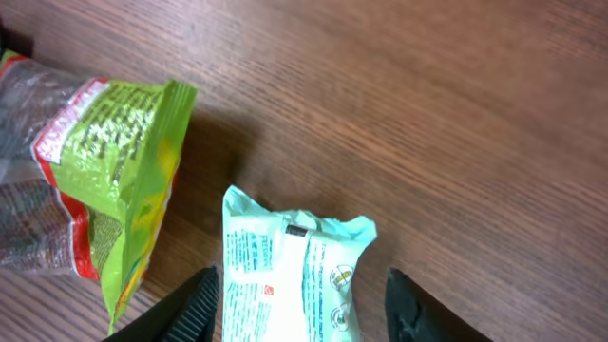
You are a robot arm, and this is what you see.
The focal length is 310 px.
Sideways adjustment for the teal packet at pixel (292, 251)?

4mm left

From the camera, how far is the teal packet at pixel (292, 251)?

136mm

